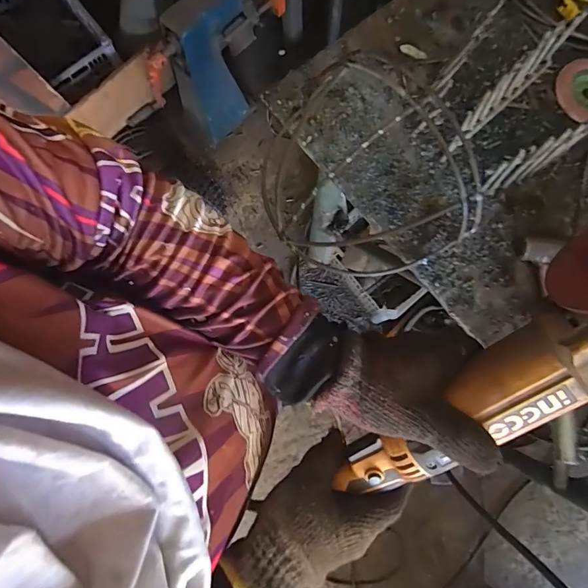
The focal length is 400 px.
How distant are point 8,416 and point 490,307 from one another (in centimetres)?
44.4

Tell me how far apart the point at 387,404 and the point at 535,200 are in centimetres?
35.8

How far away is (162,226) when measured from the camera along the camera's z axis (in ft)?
0.916

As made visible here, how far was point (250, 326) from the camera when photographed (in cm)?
28.8

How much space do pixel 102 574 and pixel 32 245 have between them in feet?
0.554

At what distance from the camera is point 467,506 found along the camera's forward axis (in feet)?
4.028

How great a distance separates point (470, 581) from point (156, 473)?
1450mm

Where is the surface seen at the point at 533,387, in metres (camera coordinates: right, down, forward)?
(0.163, 0.063, 0.259)

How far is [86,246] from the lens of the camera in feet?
0.844

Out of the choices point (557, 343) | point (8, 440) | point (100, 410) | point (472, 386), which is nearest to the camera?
point (8, 440)

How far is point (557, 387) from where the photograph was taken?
0.253 metres

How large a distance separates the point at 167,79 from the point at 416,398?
1.320m

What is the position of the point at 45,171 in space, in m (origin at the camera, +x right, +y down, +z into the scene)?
(-0.132, -0.066, 0.222)

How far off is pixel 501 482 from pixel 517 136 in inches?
45.27

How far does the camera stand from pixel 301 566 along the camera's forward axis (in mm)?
318

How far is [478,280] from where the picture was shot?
448 millimetres

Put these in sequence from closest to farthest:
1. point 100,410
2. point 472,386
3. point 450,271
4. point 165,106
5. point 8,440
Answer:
point 8,440, point 100,410, point 472,386, point 450,271, point 165,106

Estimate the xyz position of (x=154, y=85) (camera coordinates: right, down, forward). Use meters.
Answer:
(-0.430, -0.654, 1.256)

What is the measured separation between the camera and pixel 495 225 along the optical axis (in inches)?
17.93

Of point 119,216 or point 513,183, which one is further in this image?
point 513,183

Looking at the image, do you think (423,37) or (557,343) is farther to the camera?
(423,37)

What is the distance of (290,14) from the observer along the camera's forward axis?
4.122 feet
